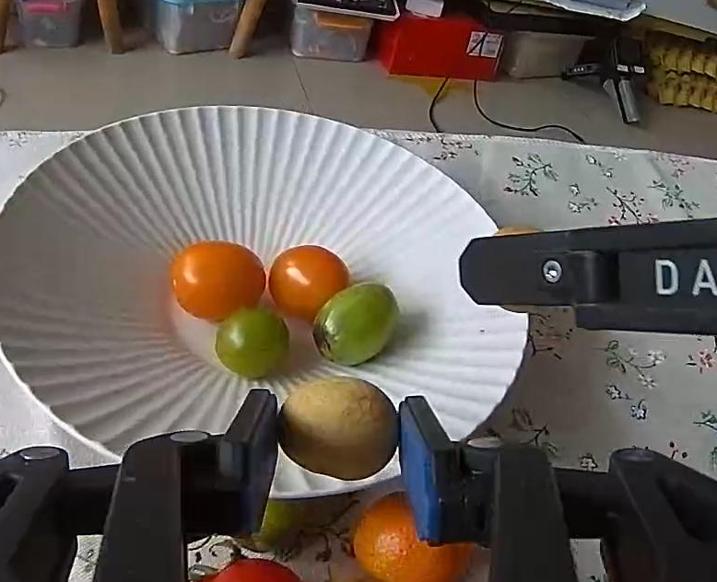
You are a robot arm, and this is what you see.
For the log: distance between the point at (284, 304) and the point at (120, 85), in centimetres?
approx. 90.1 centimetres
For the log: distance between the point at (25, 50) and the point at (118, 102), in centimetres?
approx. 25.1 centimetres
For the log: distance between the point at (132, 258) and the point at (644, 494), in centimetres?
approx. 23.0 centimetres
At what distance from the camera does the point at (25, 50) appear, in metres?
approx. 1.041 metres
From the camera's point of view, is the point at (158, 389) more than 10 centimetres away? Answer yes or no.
yes
